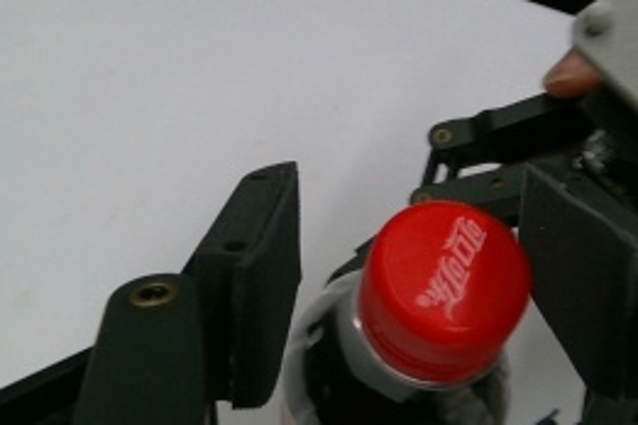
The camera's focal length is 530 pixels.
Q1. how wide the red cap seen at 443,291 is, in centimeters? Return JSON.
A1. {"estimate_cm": 3.0}

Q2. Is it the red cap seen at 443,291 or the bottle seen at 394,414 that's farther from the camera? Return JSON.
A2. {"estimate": "bottle"}

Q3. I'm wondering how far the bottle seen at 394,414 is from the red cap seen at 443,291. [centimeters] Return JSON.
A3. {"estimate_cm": 3.9}

